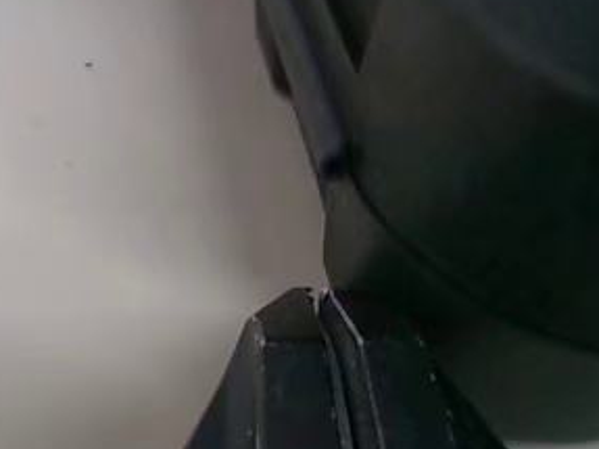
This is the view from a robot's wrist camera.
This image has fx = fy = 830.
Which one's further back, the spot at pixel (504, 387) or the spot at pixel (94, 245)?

the spot at pixel (94, 245)

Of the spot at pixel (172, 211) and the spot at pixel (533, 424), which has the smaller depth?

the spot at pixel (533, 424)

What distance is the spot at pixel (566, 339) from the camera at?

around 74mm

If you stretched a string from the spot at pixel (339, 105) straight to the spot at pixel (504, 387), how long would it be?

around 34mm

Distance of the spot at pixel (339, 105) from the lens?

around 89mm

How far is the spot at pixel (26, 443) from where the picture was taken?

around 92mm

